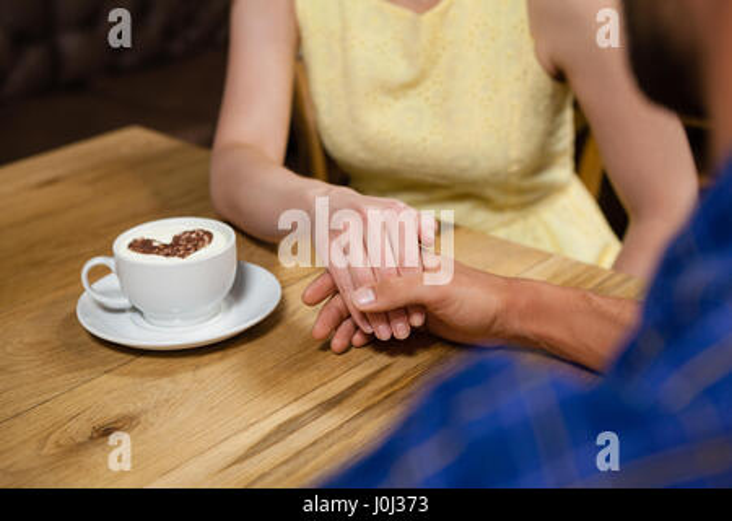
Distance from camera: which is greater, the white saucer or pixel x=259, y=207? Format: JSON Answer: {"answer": "pixel x=259, y=207"}
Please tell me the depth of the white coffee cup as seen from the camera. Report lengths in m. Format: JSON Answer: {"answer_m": 0.991}
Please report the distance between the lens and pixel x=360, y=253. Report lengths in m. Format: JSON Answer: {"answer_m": 1.064}
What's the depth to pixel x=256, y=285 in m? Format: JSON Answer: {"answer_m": 1.092}
